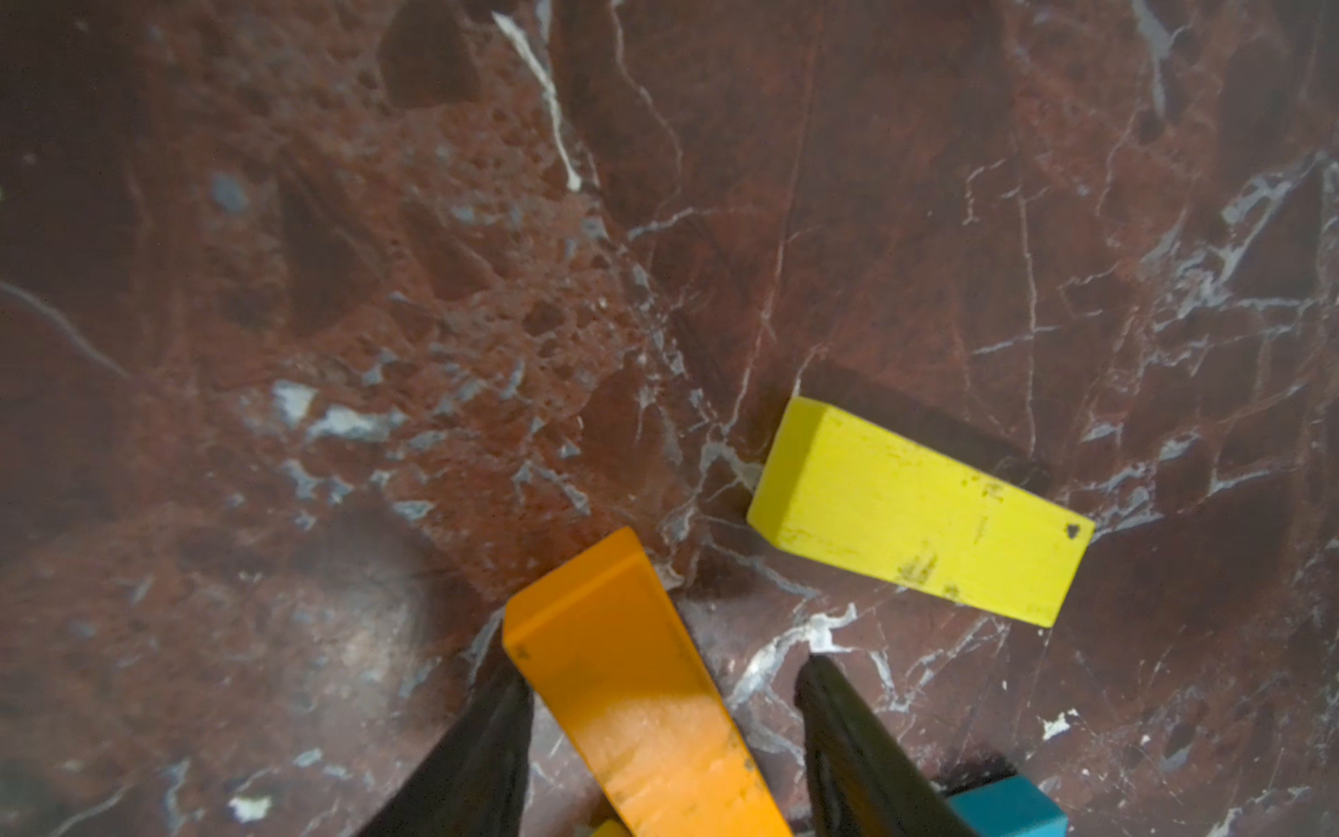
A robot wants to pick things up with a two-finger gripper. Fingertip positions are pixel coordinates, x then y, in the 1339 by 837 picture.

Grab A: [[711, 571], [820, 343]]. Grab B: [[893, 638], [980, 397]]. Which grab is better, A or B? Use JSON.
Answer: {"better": "B", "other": "off_balance"}

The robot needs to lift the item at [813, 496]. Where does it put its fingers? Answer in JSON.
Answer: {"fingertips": [[877, 614], [959, 411]]}

